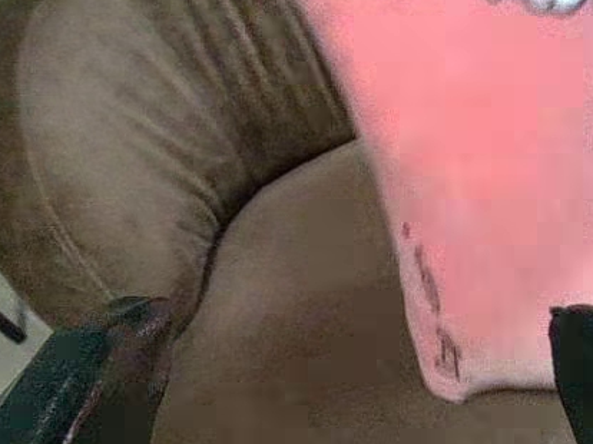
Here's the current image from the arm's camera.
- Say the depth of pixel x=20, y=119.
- about 21.8 in
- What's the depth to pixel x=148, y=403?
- about 3.5 in
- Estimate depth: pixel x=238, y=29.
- about 27.4 in
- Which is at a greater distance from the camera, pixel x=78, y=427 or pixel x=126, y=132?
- pixel x=126, y=132
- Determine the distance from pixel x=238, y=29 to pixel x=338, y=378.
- about 16.3 in
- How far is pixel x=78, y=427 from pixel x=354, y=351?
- about 20.2 in
